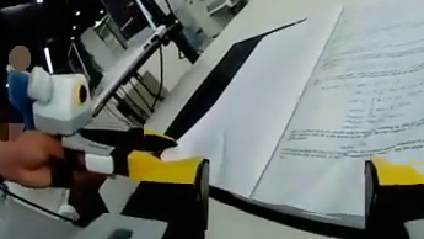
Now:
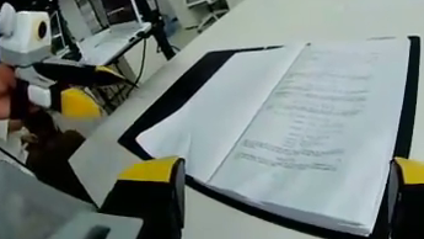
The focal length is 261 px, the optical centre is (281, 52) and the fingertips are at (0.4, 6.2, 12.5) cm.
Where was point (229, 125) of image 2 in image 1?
[269, 116]
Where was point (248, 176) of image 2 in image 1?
[306, 180]
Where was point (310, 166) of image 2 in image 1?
[392, 149]
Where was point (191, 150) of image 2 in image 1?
[226, 158]
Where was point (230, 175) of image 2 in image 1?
[280, 183]
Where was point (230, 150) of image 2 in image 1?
[275, 149]
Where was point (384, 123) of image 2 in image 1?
out of view
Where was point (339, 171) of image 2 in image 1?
out of view
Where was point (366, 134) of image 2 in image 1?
out of view
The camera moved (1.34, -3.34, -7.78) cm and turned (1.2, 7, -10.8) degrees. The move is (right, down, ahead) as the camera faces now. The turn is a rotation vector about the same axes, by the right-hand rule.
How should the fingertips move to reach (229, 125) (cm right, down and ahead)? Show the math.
In image 1: (269, 116)
Lens distortion: small
With the camera's turn undone = (269, 116) rotated by (-1.2, -7, 10.8) degrees = (224, 116)
Disparity in y = 116 - 125 = -9 px, too small to triangulate
Estimated depth: about 34.6 cm
Right of the camera: about -7.3 cm
Down from the camera: about 10.1 cm
From the fingertips = (right, down, depth) - fingertips = (-7.3, 10.1, 34.6) - (0.4, 6.2, 12.5) = (-7.7, 3.9, 22.1) cm
Between the fingers? no
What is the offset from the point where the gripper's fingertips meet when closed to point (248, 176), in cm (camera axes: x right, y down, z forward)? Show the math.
In image 1: (306, 180)
Lens distortion: too large to triangulate
Estimated depth: about 25.1 cm
Right of the camera: about -3.5 cm
Down from the camera: about 13.1 cm
From the fingertips = (right, down, depth) - fingertips = (-3.5, 13.1, 25.1) - (0.4, 6.2, 12.5) = (-3.9, 6.9, 12.6) cm
Between the fingers? no
